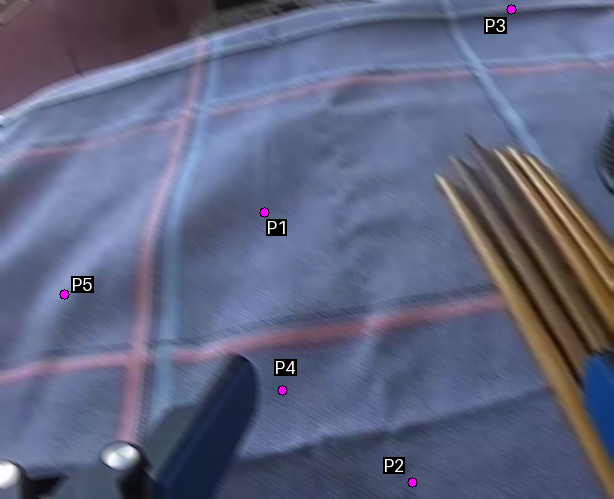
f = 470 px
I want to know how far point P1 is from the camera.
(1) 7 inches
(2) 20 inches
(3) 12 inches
1
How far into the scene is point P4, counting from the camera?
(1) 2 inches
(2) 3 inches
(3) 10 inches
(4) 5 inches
4
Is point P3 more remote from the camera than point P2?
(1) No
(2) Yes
2
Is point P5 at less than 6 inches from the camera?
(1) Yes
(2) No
2
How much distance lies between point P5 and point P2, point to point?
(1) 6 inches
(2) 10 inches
1
